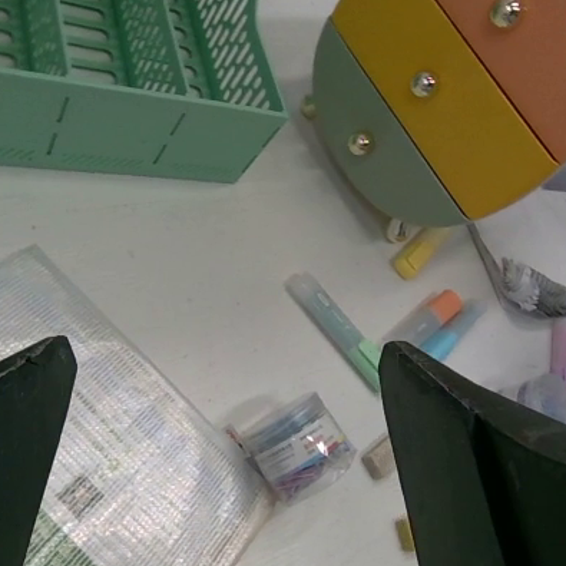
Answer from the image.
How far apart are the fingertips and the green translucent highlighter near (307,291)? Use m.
0.330 m.
